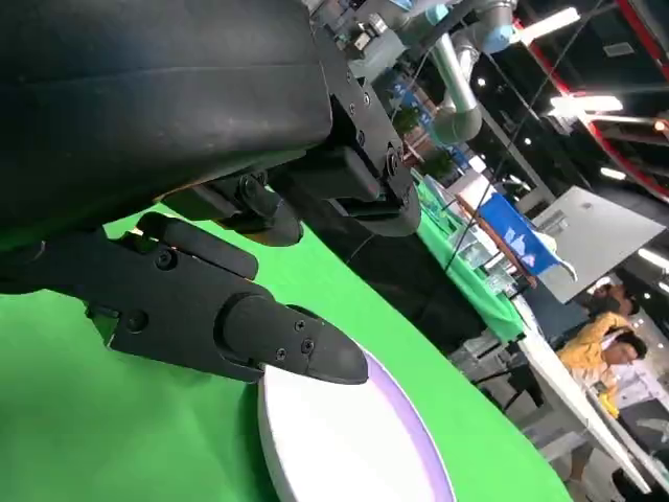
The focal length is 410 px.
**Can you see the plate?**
Yes.

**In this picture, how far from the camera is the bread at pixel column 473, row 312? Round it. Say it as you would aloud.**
Bread not found.

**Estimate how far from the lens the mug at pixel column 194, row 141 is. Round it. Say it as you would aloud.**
Not visible.

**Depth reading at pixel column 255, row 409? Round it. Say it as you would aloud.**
Twenty-five centimetres.

